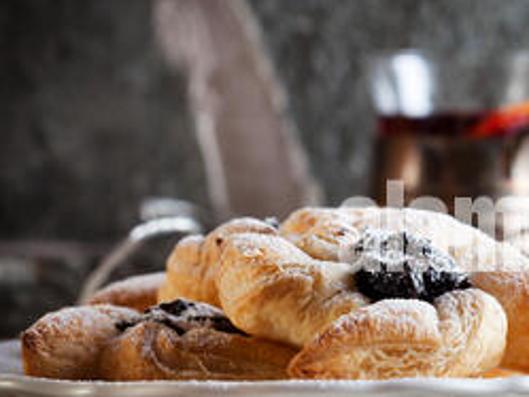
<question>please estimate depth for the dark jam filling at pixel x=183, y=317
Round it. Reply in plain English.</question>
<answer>From where the picture was taken, the dark jam filling at pixel x=183, y=317 is about 61 cm away.</answer>
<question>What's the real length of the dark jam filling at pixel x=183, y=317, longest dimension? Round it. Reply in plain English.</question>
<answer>In the real world, the longest dimension of the dark jam filling at pixel x=183, y=317 is about 4 cm.</answer>
